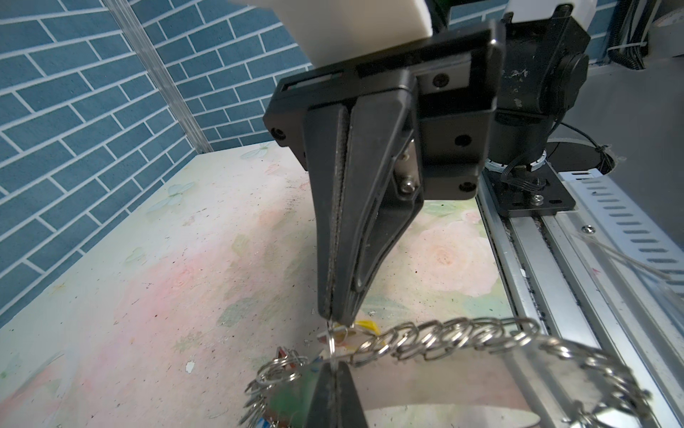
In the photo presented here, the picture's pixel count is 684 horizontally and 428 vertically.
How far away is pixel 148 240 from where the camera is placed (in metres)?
0.457

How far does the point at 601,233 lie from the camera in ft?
0.774

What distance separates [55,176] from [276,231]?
0.475 meters

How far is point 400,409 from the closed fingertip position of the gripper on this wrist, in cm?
11.8

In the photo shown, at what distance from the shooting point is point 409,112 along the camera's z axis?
0.083 meters

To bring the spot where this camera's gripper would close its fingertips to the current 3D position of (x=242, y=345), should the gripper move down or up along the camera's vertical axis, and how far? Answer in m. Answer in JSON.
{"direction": "down", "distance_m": 0.058}

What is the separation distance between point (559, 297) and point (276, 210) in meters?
0.369

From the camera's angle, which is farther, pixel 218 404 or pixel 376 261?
pixel 218 404

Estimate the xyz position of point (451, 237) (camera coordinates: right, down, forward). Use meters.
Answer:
(0.139, 0.005, 0.278)

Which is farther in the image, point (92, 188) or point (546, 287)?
point (92, 188)

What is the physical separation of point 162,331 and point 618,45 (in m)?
0.847

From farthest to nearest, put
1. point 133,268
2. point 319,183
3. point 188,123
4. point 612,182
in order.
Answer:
point 188,123, point 133,268, point 612,182, point 319,183

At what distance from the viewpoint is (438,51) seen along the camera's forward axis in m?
0.085

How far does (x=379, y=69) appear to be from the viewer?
0.312 feet

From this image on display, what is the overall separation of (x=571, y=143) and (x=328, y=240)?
1.407ft

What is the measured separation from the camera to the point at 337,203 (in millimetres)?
85

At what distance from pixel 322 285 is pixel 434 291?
0.190 meters

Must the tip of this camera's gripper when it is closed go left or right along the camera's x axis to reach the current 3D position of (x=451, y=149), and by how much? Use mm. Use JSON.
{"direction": "right", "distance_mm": 53}

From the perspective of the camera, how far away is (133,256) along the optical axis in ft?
1.414

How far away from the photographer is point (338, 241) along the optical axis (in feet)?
0.271

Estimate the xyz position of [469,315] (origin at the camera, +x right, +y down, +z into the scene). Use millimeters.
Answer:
(122, 68, 214)

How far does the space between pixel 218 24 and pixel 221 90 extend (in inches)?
5.57

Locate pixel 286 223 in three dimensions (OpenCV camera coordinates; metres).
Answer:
(-0.072, -0.014, 0.378)

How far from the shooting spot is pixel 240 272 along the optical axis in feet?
1.080

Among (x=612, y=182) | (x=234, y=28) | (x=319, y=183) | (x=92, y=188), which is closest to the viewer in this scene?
(x=319, y=183)

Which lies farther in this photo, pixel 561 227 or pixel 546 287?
pixel 561 227

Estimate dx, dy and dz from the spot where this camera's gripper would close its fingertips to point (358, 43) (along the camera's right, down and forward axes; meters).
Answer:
(0.011, -0.121, 0.001)
